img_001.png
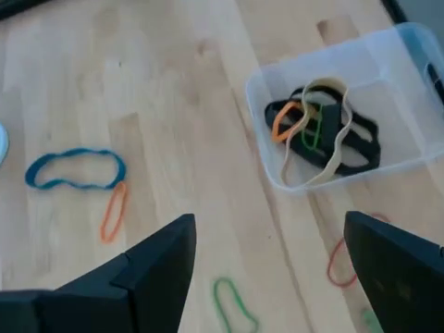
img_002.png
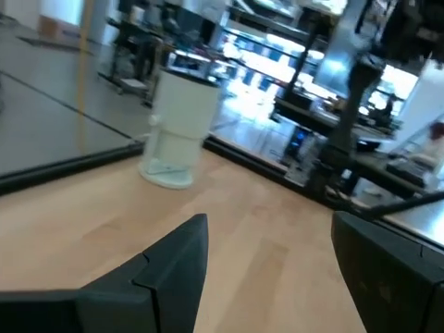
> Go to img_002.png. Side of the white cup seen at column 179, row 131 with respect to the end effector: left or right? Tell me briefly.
I'm going with left.
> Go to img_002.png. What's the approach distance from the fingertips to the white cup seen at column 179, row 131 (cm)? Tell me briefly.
Something like 39.8 centimetres.
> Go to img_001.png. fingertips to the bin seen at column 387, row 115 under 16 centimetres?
no
